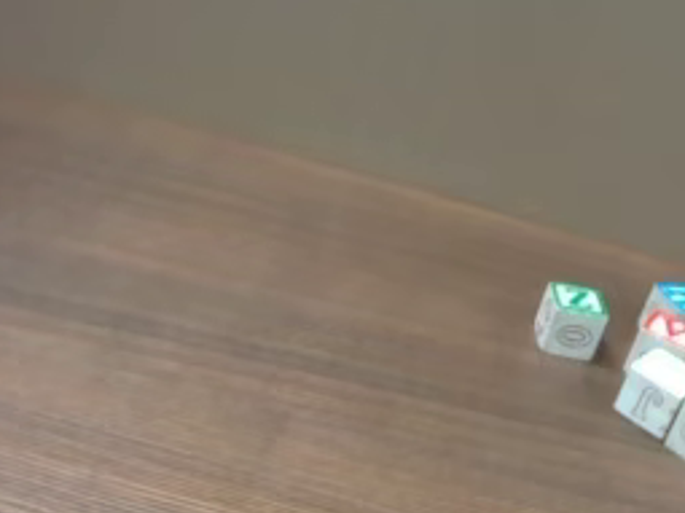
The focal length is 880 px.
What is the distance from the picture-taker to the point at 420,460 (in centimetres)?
37.1

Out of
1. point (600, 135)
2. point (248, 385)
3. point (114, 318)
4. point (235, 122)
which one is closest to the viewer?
point (248, 385)

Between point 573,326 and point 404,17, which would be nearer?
point 573,326

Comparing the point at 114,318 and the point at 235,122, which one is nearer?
the point at 114,318

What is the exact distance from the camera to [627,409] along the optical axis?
42.1 centimetres

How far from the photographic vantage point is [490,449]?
1.257 ft

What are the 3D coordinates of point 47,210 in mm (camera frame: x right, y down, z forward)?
(-159, -24, 500)

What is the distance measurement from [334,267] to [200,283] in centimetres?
8.0

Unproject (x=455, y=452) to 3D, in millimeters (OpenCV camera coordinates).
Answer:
(50, 86, 378)

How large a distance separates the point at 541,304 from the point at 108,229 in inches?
9.45

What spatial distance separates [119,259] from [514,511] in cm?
24.2

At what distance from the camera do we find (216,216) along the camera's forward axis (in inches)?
20.82

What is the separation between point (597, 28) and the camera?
544mm

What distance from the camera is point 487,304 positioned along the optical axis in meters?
0.497

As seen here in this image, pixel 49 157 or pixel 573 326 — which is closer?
pixel 573 326

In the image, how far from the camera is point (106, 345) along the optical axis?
405 millimetres

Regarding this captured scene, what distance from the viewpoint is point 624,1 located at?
0.534 metres

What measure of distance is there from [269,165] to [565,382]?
26.4 cm

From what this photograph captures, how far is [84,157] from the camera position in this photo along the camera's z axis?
0.565m

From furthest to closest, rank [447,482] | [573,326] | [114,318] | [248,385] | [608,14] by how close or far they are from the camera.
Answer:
[608,14] > [573,326] > [114,318] > [248,385] > [447,482]

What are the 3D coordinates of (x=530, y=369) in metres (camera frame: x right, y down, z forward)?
(0.099, 0.059, 0.445)

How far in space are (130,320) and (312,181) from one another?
0.683ft

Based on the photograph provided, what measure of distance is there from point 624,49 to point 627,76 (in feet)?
0.058
